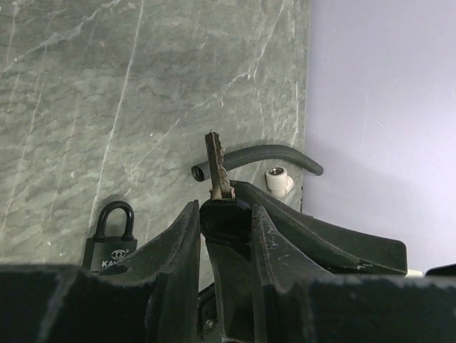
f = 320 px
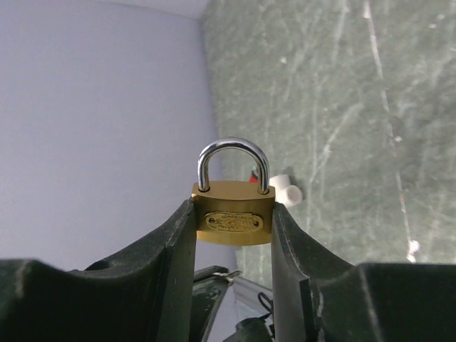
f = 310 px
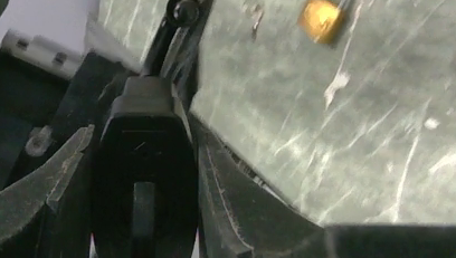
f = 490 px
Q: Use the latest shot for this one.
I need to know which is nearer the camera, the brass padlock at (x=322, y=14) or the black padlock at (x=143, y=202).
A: the black padlock
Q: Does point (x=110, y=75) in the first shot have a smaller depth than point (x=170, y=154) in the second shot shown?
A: yes
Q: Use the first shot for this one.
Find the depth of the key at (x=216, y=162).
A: roughly 14.6 centimeters
